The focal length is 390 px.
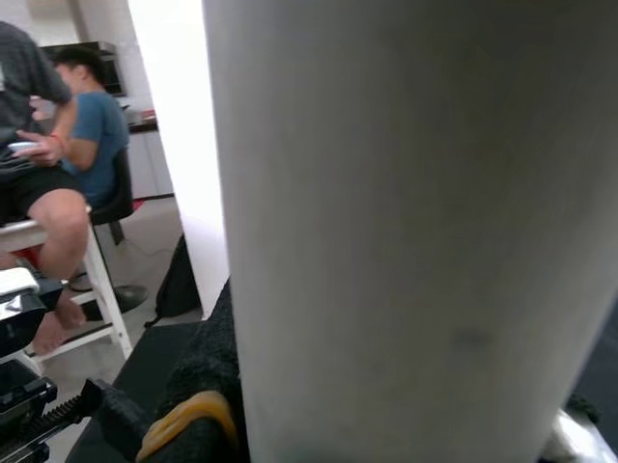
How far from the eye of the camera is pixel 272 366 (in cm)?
6.4

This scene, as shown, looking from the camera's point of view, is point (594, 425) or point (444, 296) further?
point (594, 425)

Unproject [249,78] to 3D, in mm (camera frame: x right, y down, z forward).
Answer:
(-8, -20, 52)

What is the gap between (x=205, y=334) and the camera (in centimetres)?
7.1

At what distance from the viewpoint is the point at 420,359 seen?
0.056m

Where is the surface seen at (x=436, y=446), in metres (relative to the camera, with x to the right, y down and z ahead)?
(0.021, 0.035, 0.062)

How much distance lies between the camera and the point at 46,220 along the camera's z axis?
1042 millimetres

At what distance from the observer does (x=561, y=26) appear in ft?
0.140

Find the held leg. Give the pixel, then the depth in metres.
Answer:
(414, 231), 0.050 metres

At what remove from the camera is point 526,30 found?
43mm

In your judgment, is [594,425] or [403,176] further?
[594,425]

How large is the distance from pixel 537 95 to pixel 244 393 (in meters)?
0.063

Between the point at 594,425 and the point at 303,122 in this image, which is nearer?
the point at 303,122

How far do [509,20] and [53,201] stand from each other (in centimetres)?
124.2

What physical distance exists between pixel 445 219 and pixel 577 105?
2.0 cm

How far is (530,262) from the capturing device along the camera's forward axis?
51 mm

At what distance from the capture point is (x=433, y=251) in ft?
0.165
